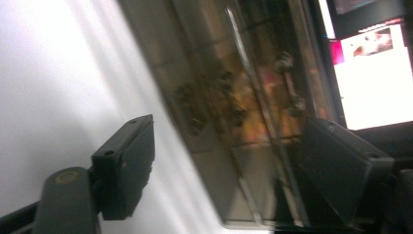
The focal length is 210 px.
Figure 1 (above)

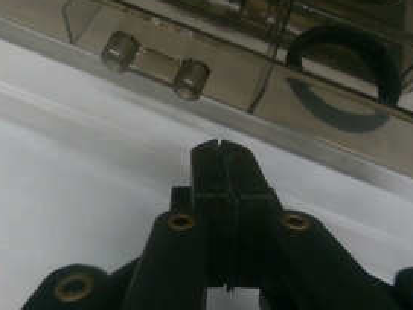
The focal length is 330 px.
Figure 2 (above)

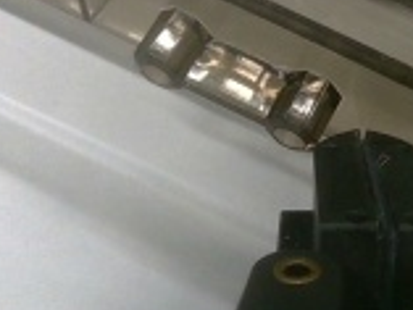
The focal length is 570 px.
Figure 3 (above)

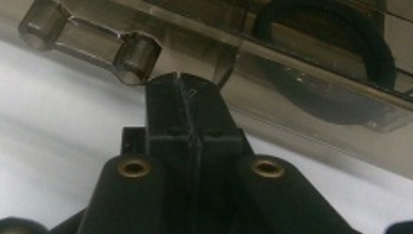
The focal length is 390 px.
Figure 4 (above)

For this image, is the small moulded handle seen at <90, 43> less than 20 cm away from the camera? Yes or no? yes
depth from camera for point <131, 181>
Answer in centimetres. 6.6 cm
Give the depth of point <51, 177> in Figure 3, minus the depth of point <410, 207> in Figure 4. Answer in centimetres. -2.6 cm
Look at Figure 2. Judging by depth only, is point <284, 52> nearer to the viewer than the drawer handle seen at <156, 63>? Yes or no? no
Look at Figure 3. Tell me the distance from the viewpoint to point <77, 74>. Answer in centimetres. 15.3 cm
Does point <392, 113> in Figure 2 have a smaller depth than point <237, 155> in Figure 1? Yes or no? yes
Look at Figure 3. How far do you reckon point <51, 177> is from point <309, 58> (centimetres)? 7.3 cm
